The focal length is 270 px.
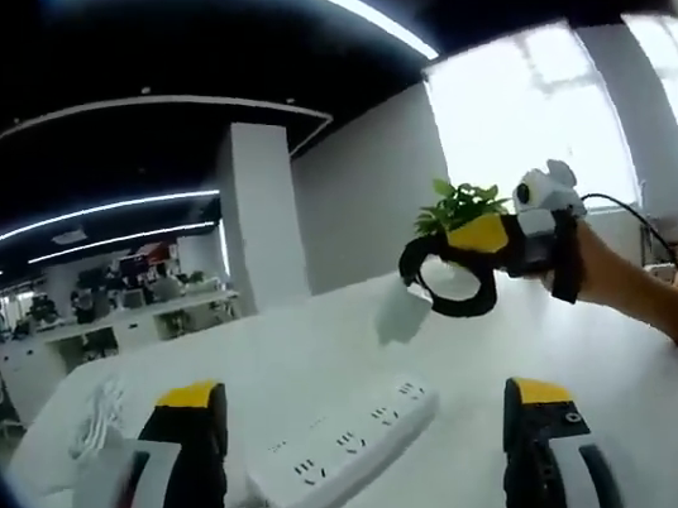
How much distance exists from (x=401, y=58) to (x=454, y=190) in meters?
2.11

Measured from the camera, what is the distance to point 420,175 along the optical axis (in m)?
2.45

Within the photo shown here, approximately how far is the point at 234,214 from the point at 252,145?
81.4cm

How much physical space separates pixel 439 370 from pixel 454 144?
7.702 feet

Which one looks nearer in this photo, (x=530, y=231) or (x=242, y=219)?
(x=530, y=231)

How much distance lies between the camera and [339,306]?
883 mm

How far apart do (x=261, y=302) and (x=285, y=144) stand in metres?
1.89

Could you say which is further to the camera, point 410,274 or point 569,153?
point 569,153

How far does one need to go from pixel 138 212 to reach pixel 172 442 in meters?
5.57

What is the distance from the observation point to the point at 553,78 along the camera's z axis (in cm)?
127.7

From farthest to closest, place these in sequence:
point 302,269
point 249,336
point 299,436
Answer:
point 302,269 > point 249,336 > point 299,436

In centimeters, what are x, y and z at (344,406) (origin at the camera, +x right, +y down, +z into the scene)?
(0.3, 15.0, 23.4)

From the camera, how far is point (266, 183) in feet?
9.48

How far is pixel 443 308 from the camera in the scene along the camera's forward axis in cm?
21.8

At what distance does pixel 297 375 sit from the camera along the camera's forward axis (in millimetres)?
404

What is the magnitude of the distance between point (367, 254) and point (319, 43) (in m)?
2.35

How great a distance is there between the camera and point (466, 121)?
200.2 cm

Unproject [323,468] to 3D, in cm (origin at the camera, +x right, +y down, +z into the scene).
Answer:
(-1.6, 16.1, 15.4)

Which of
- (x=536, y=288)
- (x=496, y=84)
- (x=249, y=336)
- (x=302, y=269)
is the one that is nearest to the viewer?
(x=536, y=288)

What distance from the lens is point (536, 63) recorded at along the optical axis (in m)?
1.33

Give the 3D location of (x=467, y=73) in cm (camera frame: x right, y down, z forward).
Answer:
(114.5, -168.9, 184.9)

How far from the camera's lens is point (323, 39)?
1.81 meters
